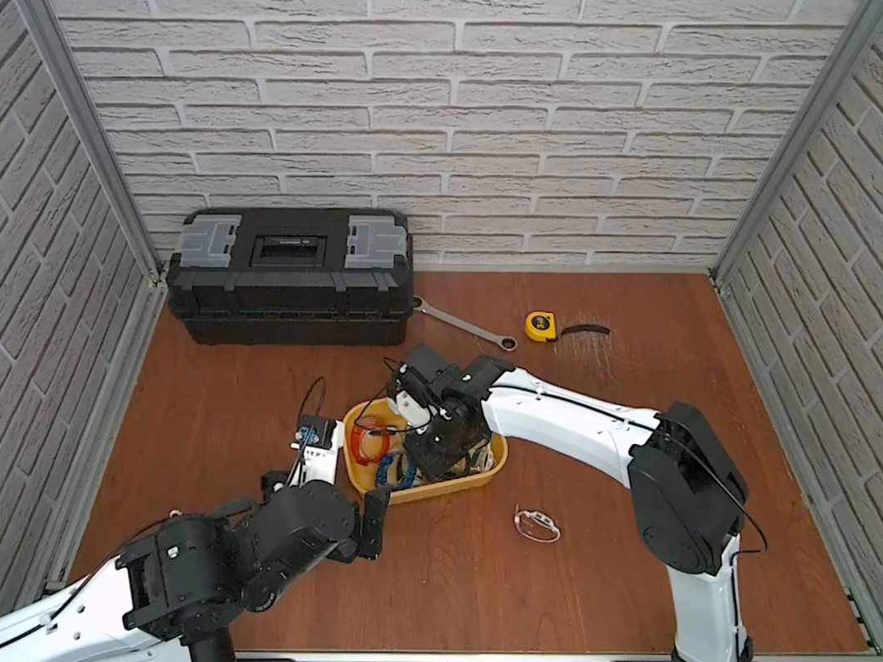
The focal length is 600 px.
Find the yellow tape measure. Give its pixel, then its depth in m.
(540, 325), 1.109 m
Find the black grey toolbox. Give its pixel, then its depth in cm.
(302, 276), 97.6 cm
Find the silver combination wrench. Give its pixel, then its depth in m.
(508, 343), 1.110 m
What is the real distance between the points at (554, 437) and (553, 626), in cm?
37.1
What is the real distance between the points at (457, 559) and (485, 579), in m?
0.05
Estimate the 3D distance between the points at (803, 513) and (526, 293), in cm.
58.4
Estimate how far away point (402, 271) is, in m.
1.00
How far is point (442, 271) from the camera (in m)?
1.25
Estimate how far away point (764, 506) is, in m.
0.92
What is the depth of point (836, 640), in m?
0.80
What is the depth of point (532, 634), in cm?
80.4
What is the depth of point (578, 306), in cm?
117.9
